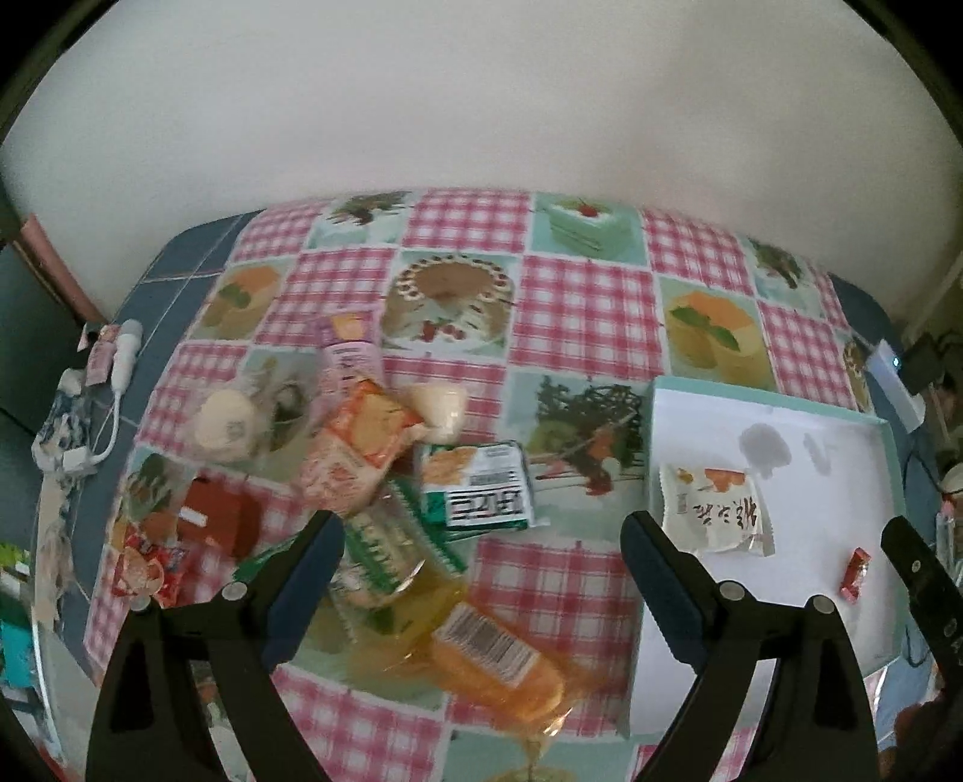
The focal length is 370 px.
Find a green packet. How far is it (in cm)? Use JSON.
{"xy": [473, 487], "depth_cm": 20.2}
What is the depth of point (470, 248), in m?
0.319
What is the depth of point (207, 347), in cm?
30.4
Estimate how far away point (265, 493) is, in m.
0.232
